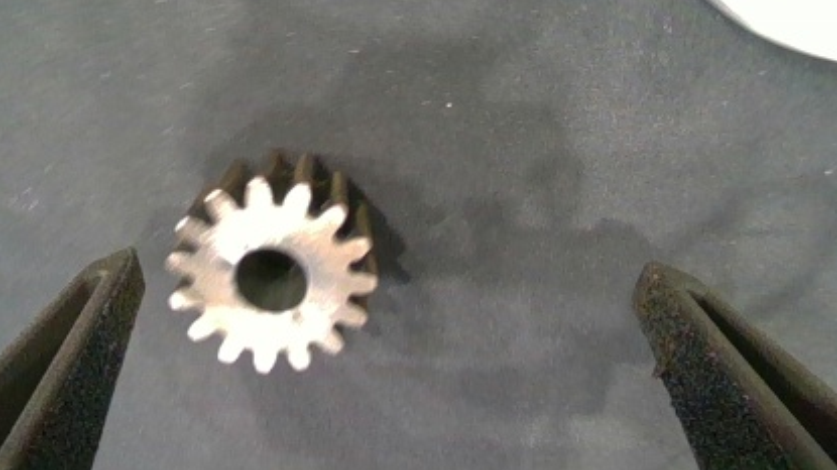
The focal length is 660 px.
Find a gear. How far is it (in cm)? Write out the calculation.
Position in the image: (269, 259)
Edges: (175, 274), (369, 253)
Apparent size = sqrt((369 - 175)^2 + (274 - 253)^2) = 195 px
Actual size: about 4.0 cm
Depth = focal length * actual size / apparent size = 660 * 4.0 / 195 = 13.5 cm
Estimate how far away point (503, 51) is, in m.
0.138
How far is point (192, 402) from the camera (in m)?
0.178
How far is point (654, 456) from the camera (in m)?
0.184
